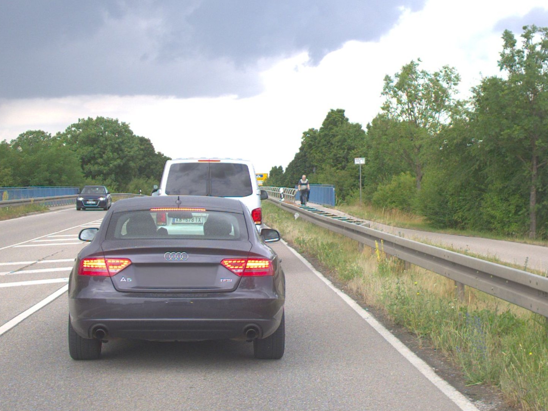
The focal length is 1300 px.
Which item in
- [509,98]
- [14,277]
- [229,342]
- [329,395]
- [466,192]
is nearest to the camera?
[329,395]

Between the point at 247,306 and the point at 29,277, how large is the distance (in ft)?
37.0

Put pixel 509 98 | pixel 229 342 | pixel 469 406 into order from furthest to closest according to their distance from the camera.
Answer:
pixel 509 98
pixel 229 342
pixel 469 406

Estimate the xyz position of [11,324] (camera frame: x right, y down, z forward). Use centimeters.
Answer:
(-282, 127, 1393)

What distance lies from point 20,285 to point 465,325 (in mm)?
9083

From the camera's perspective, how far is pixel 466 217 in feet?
142

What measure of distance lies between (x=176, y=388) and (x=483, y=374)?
2319 mm

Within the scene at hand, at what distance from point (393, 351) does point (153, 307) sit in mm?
2752

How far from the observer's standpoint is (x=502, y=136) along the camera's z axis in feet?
124

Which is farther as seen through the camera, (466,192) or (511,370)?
(466,192)

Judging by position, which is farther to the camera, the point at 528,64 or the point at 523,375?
the point at 528,64

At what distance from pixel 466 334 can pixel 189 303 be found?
267cm

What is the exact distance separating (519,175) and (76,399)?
30909 millimetres

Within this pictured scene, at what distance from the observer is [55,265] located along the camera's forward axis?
24.1 m

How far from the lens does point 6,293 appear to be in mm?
17958

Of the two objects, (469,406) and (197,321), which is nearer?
(469,406)

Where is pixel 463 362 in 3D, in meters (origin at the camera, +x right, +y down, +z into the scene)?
(1.56, 1.28, 10.70)

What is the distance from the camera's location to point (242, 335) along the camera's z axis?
10128mm

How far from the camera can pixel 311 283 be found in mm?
19828

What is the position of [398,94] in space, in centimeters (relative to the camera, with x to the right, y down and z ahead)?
(497, -441, 5194)

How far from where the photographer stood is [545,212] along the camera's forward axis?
3669 centimetres

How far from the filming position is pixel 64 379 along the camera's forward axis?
10166mm

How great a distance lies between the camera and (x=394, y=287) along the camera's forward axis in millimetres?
15406
